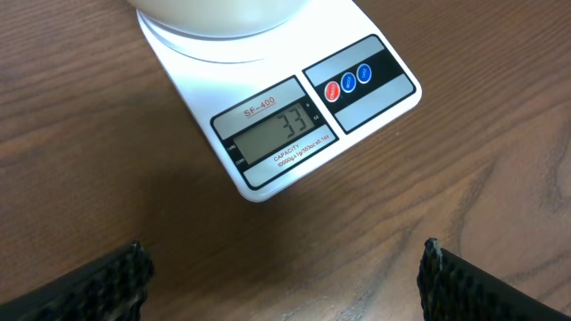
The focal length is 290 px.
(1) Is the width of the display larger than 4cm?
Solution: No.
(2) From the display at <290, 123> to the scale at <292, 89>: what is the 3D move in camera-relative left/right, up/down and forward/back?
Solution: 0.1cm to the right / 2.4cm up / 0.6cm forward.
